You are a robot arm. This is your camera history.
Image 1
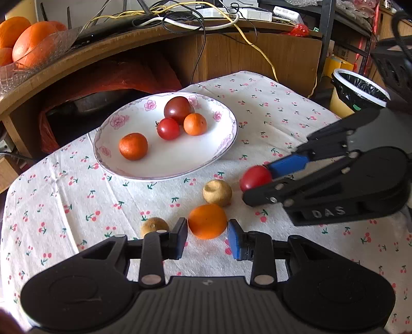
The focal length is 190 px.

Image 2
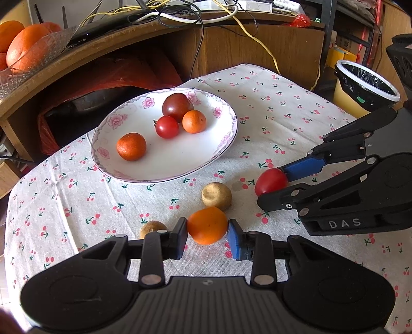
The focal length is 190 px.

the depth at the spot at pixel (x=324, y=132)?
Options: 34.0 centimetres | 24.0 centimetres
24.0 centimetres
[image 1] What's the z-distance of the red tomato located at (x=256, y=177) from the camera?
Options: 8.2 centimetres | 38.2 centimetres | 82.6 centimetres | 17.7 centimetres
17.7 centimetres
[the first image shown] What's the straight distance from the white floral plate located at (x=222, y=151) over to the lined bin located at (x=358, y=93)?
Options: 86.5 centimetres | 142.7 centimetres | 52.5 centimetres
52.5 centimetres
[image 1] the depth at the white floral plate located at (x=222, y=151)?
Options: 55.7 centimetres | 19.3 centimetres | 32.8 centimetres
19.3 centimetres
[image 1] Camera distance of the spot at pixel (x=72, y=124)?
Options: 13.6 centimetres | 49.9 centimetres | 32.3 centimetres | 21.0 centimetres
32.3 centimetres
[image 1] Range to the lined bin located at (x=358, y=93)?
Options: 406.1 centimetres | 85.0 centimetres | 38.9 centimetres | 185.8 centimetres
38.9 centimetres
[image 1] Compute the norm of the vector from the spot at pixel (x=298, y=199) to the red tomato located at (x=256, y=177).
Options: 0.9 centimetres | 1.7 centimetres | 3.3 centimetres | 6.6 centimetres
6.6 centimetres
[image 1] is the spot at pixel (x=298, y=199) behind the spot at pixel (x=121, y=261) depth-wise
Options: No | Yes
Yes
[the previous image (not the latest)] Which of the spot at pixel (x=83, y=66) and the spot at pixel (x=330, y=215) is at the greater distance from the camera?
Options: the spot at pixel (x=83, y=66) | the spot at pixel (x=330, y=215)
the spot at pixel (x=83, y=66)
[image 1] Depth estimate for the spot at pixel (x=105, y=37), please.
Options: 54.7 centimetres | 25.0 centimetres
25.0 centimetres
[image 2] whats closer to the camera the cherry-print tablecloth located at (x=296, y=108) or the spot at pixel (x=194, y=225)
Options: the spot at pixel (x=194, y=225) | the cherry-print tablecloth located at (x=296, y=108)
the spot at pixel (x=194, y=225)
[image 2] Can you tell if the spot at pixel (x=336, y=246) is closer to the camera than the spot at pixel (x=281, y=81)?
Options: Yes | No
Yes
